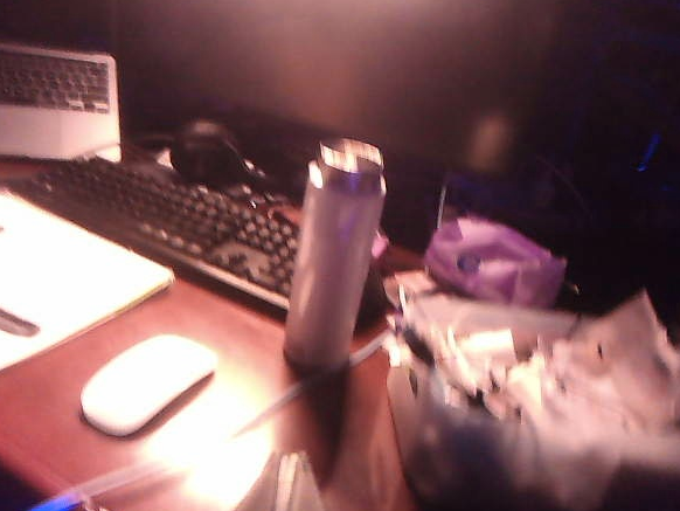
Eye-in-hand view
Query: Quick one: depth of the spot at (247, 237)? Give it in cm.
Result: 65.1 centimetres.
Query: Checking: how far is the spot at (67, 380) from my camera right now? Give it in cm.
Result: 43.1 centimetres.
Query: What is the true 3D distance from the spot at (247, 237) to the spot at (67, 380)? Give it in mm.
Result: 272 millimetres.
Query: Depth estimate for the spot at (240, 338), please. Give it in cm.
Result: 52.3 centimetres.
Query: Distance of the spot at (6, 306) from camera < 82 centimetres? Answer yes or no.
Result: Yes.
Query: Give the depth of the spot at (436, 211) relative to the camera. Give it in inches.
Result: 30.6 inches.
